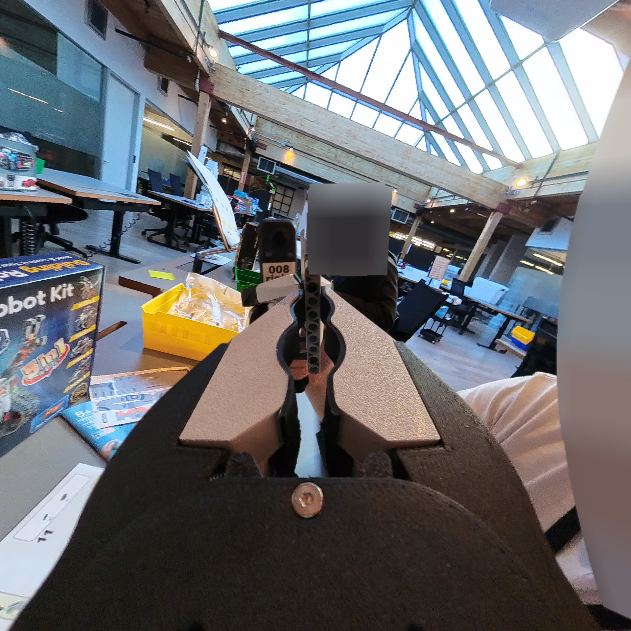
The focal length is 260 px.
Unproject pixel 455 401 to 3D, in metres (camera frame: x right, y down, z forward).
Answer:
(0.039, 0.024, 0.073)

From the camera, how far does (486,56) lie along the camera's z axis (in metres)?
4.54

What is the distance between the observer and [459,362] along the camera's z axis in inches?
144.68

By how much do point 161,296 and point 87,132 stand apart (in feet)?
20.87

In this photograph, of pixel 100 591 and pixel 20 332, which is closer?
pixel 100 591

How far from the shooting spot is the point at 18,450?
328 millimetres

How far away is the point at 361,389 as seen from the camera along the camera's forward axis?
0.08 meters

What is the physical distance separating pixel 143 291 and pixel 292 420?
979 millimetres

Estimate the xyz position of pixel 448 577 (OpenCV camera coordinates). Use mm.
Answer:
(21, 41, 41)

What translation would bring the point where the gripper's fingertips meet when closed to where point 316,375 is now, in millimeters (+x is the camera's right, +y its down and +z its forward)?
(2, 88, 172)

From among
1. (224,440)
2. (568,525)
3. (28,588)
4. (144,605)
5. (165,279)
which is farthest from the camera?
(165,279)

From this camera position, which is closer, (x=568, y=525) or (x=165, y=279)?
(x=568, y=525)

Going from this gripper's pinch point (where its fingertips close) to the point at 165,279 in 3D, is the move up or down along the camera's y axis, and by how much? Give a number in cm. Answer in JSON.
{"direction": "up", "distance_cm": 11.4}

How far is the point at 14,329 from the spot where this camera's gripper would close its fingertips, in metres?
0.33

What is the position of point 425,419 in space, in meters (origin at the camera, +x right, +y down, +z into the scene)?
(0.029, 0.027, 0.069)

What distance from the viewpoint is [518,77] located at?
14.589ft

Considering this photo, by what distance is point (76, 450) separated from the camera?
13.78 inches

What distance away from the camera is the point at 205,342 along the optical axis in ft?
1.94

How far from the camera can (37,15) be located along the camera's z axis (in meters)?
3.45

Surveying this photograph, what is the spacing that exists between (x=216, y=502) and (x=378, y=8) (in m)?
7.21

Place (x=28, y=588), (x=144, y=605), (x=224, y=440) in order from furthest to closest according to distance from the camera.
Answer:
(x=28, y=588) > (x=224, y=440) > (x=144, y=605)

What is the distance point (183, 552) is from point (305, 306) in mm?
97

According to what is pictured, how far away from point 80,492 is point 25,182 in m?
2.21

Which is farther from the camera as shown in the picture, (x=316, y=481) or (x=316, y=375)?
(x=316, y=375)

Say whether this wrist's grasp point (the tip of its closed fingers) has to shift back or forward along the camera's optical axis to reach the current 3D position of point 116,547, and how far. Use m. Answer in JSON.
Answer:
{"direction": "back", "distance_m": 0.108}

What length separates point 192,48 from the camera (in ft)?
14.89

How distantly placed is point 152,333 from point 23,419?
0.27 meters
